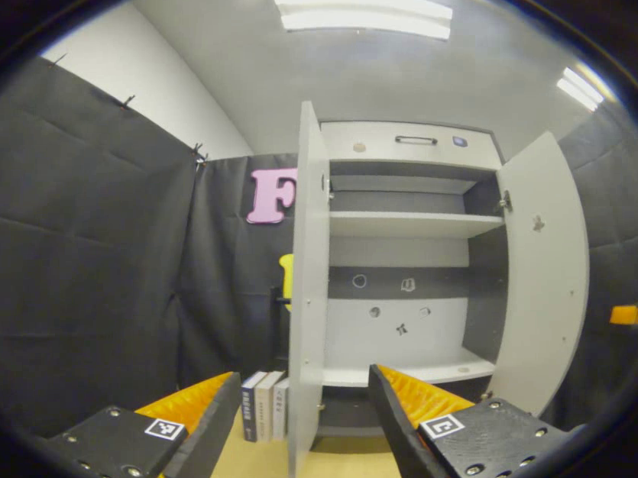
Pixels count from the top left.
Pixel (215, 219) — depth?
1.173m or so.
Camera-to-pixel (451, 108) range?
It's about 1.934m away.
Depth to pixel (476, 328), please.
About 0.662m from the camera.
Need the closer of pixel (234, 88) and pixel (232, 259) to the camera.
Pixel (232, 259), by the look of it.
